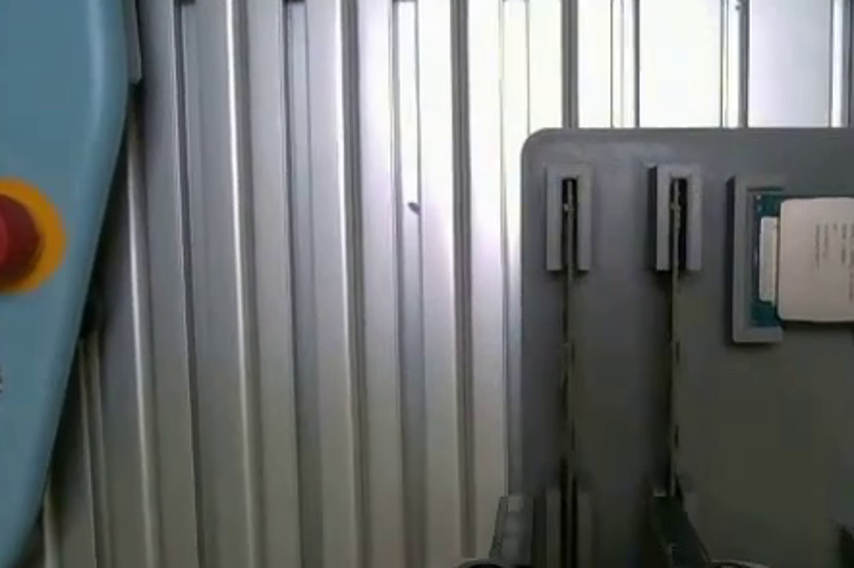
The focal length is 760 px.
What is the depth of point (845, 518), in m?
0.278
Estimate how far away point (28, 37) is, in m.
0.239
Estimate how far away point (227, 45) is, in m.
0.277
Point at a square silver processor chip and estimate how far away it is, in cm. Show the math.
Pixel: (831, 277)
Edge pixels: (825, 198), (825, 321)
Size in pixels = 321 - 198 = 123 px
True size ≈ 4.2 cm
Depth = focal length * true size / size in pixels = 760 * 4.2 / 123 = 26.0 cm
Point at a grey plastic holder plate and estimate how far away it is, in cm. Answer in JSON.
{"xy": [814, 431], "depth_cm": 27.6}
